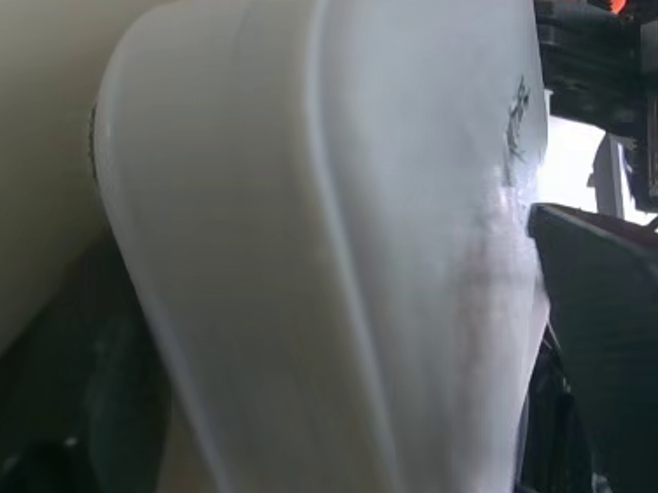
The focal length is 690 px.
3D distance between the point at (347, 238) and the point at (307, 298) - 0.3 inches
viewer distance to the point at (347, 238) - 2.4 inches
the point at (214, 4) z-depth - 2.6 inches
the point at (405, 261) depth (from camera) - 2.8 inches
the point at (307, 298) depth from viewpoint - 2.5 inches
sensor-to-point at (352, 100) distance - 2.4 inches
